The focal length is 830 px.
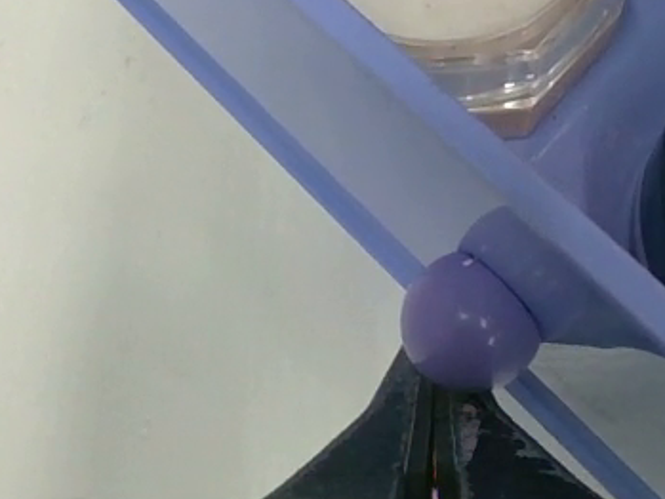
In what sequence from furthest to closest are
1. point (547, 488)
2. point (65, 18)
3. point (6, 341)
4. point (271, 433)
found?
point (65, 18)
point (6, 341)
point (271, 433)
point (547, 488)

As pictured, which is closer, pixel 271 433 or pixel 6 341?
pixel 271 433

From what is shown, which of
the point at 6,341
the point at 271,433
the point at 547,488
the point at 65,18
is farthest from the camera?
the point at 65,18

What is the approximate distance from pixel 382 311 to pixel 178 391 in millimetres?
60

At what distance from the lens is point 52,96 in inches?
10.83

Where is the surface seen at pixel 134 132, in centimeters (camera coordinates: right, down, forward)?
(-6.0, -3.6, 26.7)

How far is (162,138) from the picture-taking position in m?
0.27

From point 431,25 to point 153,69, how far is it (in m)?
0.15

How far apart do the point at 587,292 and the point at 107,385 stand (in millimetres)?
179

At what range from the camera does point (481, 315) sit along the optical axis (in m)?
0.11

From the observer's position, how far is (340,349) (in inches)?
9.18

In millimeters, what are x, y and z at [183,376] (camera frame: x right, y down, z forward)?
(-40, 35, 237)

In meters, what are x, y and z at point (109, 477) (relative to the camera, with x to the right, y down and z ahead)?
(-0.059, 0.061, 0.230)

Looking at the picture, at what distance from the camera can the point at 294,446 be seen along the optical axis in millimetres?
226

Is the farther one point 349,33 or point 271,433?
point 271,433

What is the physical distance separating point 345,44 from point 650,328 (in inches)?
1.87

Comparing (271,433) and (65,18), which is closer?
(271,433)

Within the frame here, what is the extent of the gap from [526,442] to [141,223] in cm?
18.2

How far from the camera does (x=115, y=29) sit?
28.1 centimetres

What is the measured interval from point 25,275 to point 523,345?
18.4 cm

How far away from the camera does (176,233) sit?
25.3cm

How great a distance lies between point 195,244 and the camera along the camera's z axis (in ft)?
0.82

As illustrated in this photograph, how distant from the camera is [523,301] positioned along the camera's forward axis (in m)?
0.11
